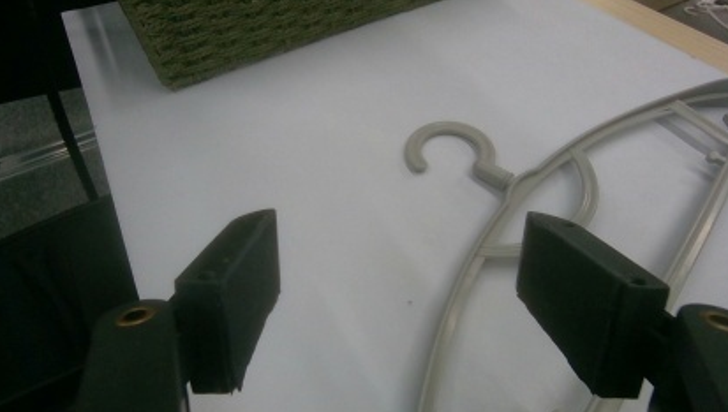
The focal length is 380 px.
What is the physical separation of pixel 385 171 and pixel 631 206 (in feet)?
0.557

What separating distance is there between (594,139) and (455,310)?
0.183 metres

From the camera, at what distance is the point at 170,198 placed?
265 millimetres

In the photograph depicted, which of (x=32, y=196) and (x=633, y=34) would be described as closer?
(x=633, y=34)

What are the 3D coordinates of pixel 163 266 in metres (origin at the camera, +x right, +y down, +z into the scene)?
(-0.123, 0.037, 0.234)

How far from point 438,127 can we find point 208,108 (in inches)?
7.47

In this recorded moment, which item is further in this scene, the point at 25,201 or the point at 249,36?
the point at 25,201

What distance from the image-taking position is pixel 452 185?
271mm

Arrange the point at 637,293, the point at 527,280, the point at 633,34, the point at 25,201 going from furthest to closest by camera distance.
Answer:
1. the point at 25,201
2. the point at 633,34
3. the point at 527,280
4. the point at 637,293

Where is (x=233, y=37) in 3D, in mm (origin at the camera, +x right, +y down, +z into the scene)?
(-112, -145, 328)

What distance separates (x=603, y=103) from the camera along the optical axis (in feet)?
1.057

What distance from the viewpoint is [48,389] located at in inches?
9.70

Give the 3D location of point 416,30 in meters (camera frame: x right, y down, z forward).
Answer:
(0.054, -0.179, 0.391)

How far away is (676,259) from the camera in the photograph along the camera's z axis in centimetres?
23.2

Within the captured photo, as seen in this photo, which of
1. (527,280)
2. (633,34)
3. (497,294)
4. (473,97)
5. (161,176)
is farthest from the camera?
(633,34)

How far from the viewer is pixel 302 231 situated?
0.249 m

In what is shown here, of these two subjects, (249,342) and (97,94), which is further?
(97,94)

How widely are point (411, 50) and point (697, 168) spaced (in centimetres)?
25.0

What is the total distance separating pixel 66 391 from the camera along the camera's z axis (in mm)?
249

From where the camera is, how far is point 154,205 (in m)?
0.261

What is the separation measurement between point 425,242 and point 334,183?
3.03 inches

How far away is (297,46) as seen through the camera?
1.207 feet
